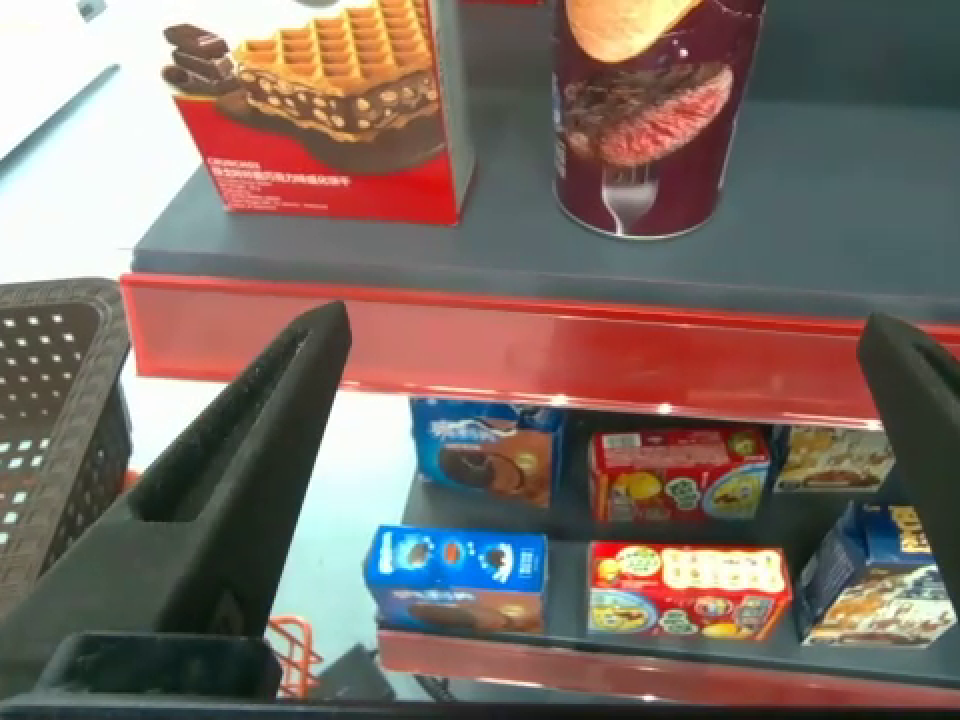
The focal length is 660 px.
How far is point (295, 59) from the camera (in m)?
0.200
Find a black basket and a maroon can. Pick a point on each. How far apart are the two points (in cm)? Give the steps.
Black basket: at (3, 441), depth: about 33.6 cm
Maroon can: at (643, 111), depth: about 19.8 cm
Offset across the image: about 33.3 cm
Depth offset = 33.6 - 19.8 = 13.8 cm
Straight-line distance = sqrt(offset across the image^2 + depth offset^2) = sqrt(33.3^2 + 13.8^2) = 36.0 cm
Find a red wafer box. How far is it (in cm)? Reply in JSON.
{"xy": [325, 101], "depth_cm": 20.9}
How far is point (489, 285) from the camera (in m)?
0.227
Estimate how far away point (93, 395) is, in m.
0.261
